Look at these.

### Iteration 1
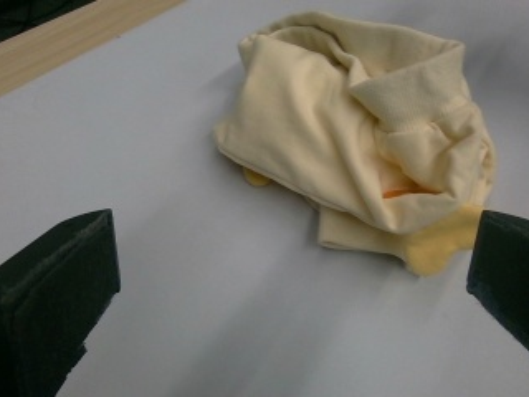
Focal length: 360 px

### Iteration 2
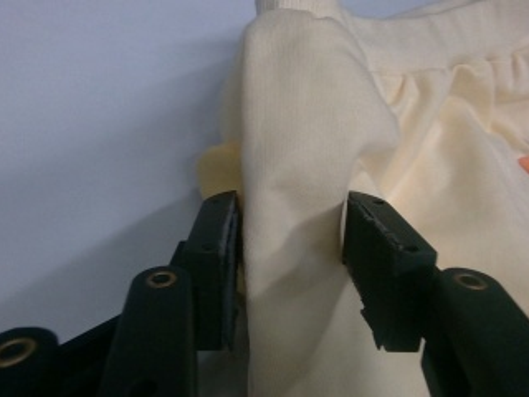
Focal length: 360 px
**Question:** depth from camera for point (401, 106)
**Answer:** approximately 0.15 meters

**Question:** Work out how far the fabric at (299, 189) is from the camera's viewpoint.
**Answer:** approximately 0.09 meters

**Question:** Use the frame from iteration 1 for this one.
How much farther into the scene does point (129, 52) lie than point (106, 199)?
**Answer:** approximately 0.09 meters

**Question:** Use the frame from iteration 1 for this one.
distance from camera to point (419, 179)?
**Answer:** approximately 0.18 meters

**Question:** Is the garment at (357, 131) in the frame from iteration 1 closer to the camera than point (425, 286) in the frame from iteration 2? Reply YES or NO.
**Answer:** NO

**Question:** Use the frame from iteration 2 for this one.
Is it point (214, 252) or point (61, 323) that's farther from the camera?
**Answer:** point (61, 323)

